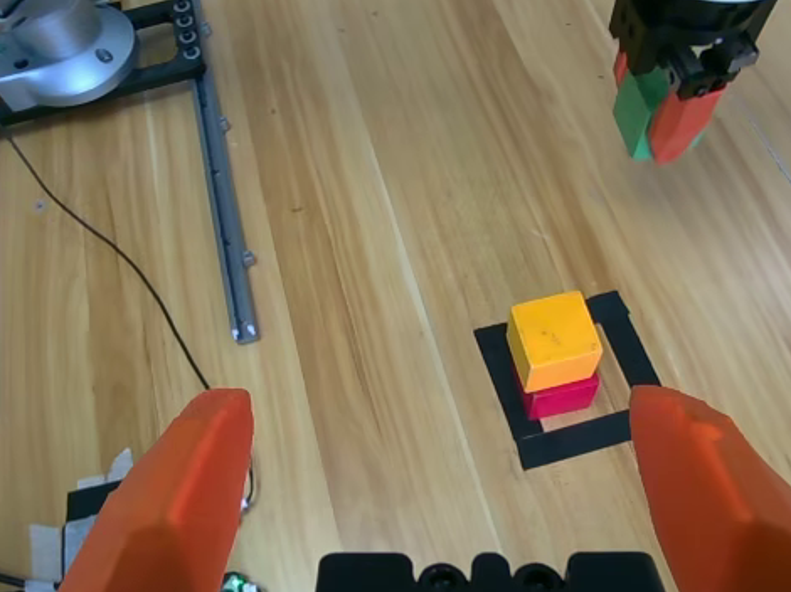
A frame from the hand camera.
Scrolling through this picture from its lower end, which of the yellow cube seen at (552, 335) or the small matte teal-green cube seen at (642, 95) do you come across first? the yellow cube
Suppose the robot wants the yellow cube seen at (552, 335) dead centre in its view. Should it rotate the camera left or right? right
If the picture were flipped upside down, would the small matte teal-green cube seen at (642, 95) be below the yellow cube seen at (552, 335)? yes
